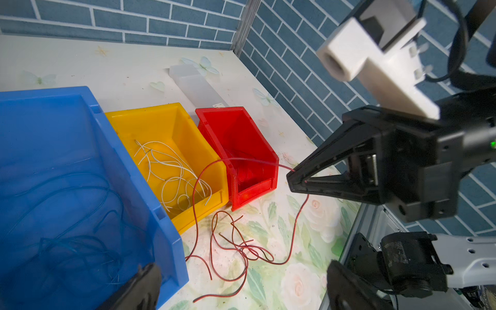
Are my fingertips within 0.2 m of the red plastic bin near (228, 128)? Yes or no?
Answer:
no
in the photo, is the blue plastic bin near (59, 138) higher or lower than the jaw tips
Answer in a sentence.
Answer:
In the photo, the blue plastic bin near (59, 138) appears higher than the jaw tips.
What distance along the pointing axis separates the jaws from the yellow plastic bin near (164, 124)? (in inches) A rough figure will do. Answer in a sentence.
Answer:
The forward distance from the fingertips along the approach axis to the yellow plastic bin near (164, 124) is 9 in.
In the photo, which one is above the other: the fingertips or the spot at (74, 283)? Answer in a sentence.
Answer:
The fingertips appear above the spot at (74, 283) in the photo.
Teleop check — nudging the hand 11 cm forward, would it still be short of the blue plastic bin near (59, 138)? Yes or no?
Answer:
yes
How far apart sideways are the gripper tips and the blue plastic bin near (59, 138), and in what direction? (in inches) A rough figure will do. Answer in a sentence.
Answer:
Lining my fingers up with the blue plastic bin near (59, 138) takes a sideways move of 9 in to the left.
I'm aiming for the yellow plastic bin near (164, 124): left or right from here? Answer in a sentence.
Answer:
For alignment with the yellow plastic bin near (164, 124), the direction of travel is left.
